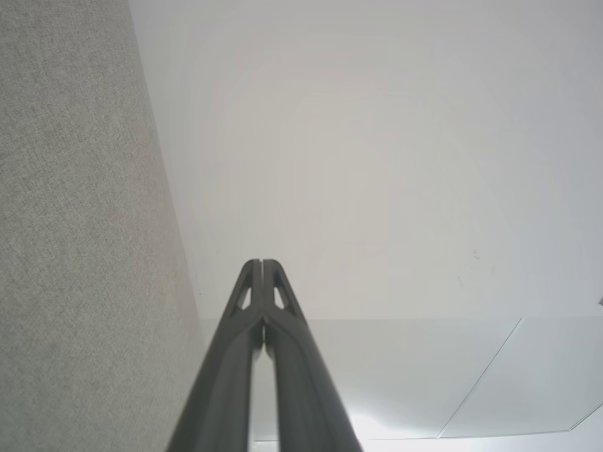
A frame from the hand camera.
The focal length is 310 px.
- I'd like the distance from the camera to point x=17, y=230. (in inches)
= 5.7
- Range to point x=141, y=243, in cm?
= 28.9
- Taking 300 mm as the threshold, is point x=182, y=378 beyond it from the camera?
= yes
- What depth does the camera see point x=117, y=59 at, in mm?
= 256
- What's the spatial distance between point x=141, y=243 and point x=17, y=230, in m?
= 0.146
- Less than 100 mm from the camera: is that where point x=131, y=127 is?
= no
